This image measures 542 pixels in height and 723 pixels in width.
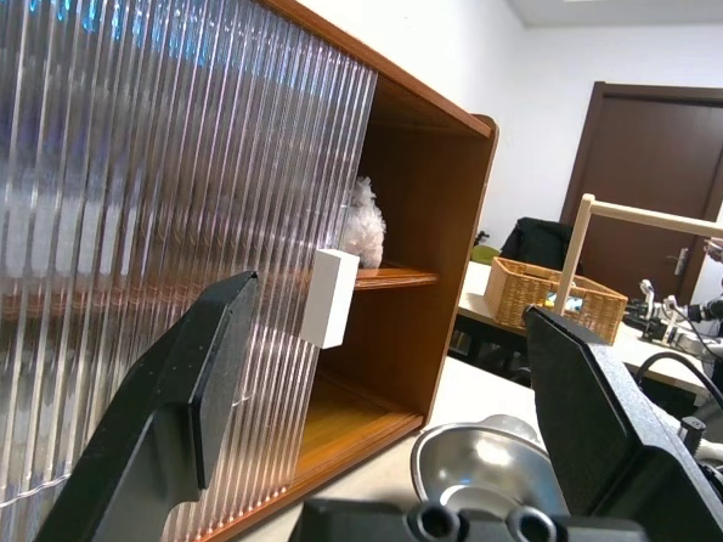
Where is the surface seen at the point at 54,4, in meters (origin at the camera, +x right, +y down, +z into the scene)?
(-0.107, -0.093, 0.163)

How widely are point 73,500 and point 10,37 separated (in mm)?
163

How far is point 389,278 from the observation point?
1.359 feet

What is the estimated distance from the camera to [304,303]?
30.9 cm

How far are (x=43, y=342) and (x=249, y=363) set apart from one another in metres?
0.12

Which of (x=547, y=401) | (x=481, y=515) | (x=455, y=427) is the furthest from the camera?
(x=455, y=427)

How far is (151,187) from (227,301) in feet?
0.48

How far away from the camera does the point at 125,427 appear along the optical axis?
0.07 m

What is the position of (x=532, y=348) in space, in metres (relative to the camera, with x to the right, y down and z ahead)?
(0.039, 0.018, 0.108)

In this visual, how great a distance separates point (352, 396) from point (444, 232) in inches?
8.03

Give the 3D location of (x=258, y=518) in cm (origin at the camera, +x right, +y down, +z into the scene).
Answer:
(-7.1, 17.0, 32.6)

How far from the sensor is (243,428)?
11.60 inches

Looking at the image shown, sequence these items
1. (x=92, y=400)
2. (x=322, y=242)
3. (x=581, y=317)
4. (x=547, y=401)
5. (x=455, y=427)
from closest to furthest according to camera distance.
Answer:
1. (x=547, y=401)
2. (x=92, y=400)
3. (x=322, y=242)
4. (x=455, y=427)
5. (x=581, y=317)

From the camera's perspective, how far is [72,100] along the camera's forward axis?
0.18 m

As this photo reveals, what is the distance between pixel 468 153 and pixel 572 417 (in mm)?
416

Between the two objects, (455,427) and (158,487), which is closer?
(158,487)

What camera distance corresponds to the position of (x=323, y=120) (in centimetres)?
28.2

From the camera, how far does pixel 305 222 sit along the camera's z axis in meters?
0.29

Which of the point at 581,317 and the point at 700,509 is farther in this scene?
the point at 581,317

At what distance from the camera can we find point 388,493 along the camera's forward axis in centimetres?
41.2

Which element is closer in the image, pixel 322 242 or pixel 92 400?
pixel 92 400

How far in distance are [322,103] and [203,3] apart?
0.287ft

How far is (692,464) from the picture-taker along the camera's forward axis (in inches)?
2.68
